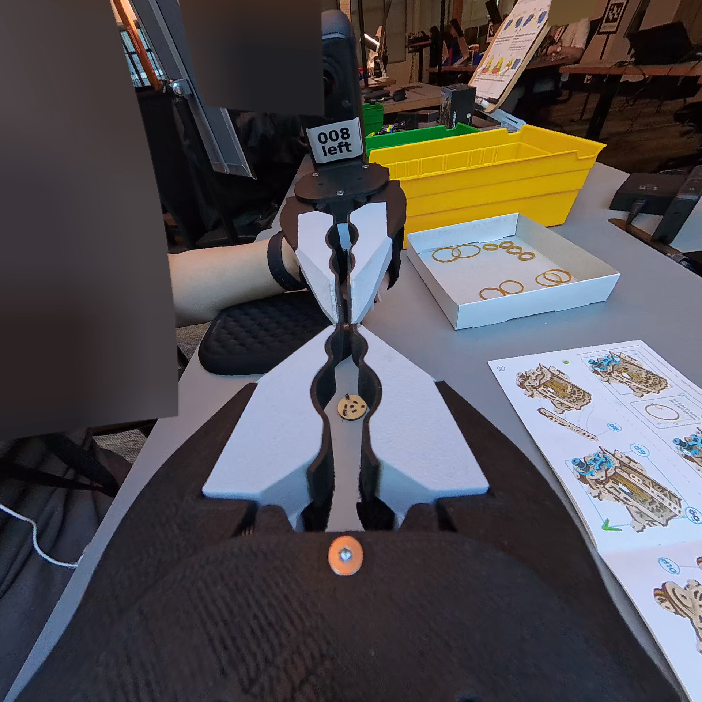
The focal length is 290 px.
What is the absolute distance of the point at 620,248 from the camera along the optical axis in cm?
38.7

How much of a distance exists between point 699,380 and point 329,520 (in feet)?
1.02

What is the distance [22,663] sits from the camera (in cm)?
18.7

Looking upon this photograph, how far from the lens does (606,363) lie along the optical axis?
26.1 cm

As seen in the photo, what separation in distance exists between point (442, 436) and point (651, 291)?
39.9 centimetres

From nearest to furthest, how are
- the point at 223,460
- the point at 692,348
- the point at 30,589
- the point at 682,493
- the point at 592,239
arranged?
the point at 223,460 < the point at 682,493 < the point at 30,589 < the point at 692,348 < the point at 592,239

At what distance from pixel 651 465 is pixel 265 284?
366mm

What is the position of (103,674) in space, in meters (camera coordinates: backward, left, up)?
(-0.039, 0.032, -0.042)

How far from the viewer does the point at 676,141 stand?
2813 mm

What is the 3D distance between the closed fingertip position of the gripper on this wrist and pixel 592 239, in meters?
0.45

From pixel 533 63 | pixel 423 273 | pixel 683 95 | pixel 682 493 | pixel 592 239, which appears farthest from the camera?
pixel 533 63

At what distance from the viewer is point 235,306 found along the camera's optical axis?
37.4cm

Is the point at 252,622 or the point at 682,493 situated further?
the point at 682,493

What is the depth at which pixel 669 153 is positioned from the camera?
2.62 meters

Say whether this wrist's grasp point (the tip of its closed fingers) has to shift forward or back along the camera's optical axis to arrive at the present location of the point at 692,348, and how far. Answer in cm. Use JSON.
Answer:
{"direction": "forward", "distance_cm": 10.7}

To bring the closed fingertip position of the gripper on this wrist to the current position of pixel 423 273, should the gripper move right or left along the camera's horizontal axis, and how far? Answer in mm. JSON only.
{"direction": "right", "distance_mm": 96}

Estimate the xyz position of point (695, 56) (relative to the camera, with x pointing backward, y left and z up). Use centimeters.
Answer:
(-150.3, -175.8, 150.3)

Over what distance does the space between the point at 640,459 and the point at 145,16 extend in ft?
3.07

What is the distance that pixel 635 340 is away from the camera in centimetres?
27.5

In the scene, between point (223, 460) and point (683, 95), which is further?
point (683, 95)

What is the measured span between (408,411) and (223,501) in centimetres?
5.1

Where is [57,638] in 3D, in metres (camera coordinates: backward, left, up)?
(-0.174, 0.174, -0.170)

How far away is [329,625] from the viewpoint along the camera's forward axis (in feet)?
0.14

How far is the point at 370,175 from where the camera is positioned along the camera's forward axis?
0.22 m

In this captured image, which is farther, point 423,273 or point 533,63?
point 533,63

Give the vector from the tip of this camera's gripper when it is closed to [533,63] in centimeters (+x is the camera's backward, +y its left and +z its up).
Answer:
(-264.1, -173.4, 271.8)

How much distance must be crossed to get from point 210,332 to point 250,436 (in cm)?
30.3
